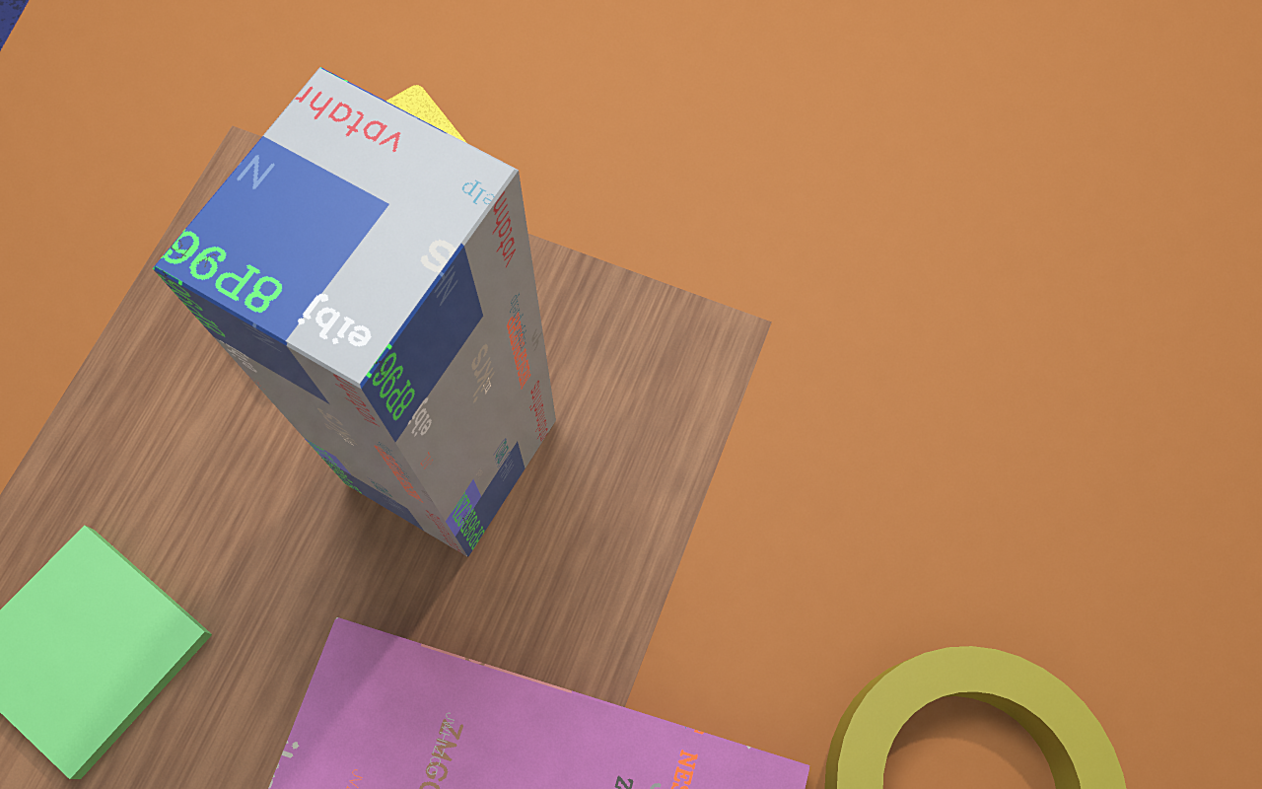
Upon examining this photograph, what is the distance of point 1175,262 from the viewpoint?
504 millimetres

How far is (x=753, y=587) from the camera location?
1.462 feet

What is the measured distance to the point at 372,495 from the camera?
0.439 m

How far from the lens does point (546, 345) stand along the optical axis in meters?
0.482

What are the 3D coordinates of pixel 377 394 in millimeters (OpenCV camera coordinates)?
(-65, 0, 265)

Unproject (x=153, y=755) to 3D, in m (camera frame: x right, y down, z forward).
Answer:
(-0.191, 0.144, 0.417)

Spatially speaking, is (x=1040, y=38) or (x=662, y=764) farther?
(x=1040, y=38)

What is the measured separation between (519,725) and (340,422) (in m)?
0.158

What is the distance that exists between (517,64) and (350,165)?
0.283 m

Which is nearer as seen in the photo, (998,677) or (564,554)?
(998,677)

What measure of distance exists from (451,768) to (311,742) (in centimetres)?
5.6

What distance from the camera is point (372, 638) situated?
1.374 ft

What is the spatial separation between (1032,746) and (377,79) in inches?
17.12

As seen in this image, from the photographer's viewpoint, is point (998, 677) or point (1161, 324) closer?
point (998, 677)

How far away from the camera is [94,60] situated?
0.532 m

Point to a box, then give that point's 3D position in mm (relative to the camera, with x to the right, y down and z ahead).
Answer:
[380,303], at (-63, -23, 261)

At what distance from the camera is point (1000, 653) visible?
16.31 inches

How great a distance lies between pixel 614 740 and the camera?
407 mm
